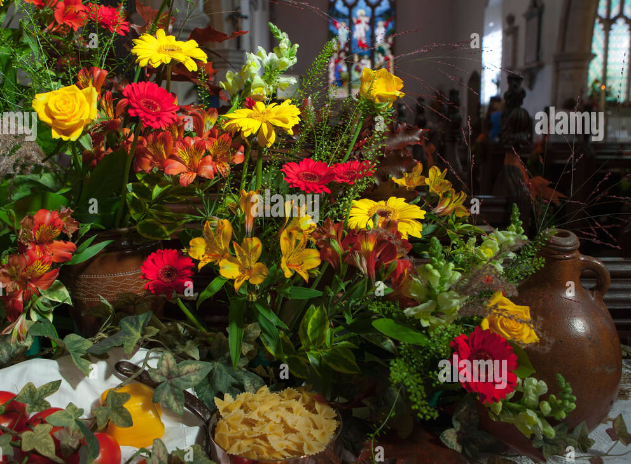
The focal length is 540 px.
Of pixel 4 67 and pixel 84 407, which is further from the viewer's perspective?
pixel 4 67

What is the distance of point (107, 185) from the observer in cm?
73

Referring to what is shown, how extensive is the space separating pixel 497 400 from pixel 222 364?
329mm

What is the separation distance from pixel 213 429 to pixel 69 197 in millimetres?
398

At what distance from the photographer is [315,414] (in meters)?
0.61

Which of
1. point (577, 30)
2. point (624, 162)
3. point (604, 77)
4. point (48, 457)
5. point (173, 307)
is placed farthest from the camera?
point (604, 77)

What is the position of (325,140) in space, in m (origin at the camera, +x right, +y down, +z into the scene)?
(0.01, -0.13, 0.76)

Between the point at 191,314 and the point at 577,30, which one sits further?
the point at 577,30

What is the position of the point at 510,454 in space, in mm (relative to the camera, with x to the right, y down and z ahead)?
(246, 282, 693)

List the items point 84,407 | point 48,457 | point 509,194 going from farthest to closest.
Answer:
1. point 509,194
2. point 84,407
3. point 48,457

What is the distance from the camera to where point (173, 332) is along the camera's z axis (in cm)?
76

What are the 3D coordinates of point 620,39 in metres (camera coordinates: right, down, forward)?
(6.06, -3.83, 11.12)

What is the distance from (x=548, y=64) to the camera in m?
8.25

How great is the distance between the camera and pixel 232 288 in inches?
29.2

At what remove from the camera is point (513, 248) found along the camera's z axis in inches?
24.9

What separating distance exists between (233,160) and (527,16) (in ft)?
31.0

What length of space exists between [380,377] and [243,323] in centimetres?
19

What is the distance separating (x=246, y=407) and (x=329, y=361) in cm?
12

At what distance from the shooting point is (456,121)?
3206mm

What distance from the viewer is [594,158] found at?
3.44 m

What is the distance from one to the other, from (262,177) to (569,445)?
1.71 feet

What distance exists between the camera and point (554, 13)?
319 inches

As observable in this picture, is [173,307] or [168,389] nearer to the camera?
[168,389]
